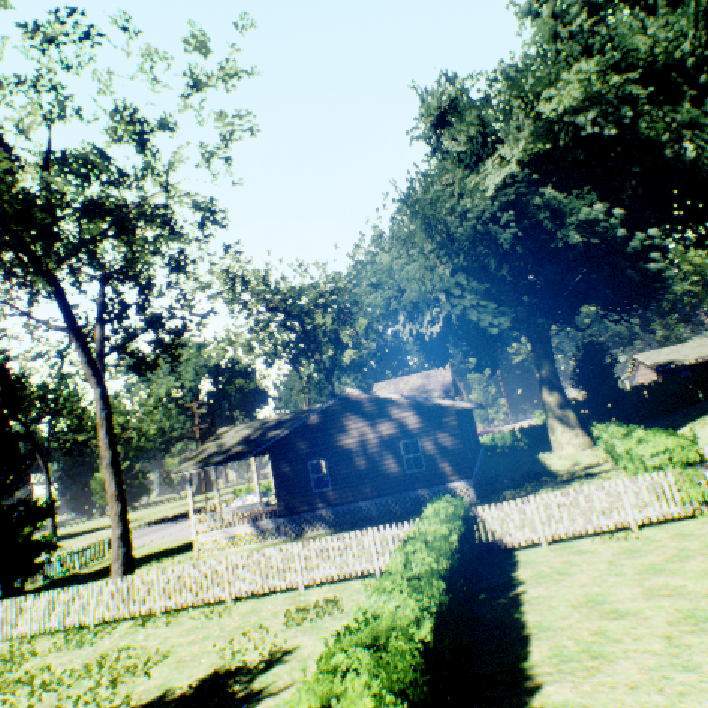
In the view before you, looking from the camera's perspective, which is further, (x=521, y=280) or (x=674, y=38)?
(x=521, y=280)

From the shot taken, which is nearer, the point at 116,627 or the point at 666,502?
the point at 666,502

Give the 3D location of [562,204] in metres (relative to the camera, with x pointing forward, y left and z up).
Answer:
(21.20, -9.84, 7.06)

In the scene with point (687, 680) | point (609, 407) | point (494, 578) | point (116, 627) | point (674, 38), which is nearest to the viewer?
point (687, 680)

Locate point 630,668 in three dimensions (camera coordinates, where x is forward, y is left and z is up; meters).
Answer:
(7.26, -4.13, -4.62)

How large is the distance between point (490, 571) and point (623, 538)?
3.75m

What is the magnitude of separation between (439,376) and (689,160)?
152 ft

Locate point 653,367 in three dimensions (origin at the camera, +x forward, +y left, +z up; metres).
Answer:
(51.35, -33.66, -1.44)

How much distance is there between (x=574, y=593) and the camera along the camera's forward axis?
10351 millimetres

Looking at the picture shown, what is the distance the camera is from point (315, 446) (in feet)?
85.8

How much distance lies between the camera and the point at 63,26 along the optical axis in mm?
15326

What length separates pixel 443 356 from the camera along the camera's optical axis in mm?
38340

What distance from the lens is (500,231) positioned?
21.7 m

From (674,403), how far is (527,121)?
34.4m

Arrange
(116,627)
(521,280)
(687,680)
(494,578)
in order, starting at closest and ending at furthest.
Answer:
(687,680), (494,578), (116,627), (521,280)

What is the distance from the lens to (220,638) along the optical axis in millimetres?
13410

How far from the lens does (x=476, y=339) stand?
102ft

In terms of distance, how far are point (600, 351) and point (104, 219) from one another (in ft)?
134

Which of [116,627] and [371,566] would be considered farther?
[116,627]

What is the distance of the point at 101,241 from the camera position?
20411mm

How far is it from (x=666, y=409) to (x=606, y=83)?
3381 cm

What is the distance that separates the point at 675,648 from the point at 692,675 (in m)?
0.76

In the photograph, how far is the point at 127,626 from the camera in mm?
16914
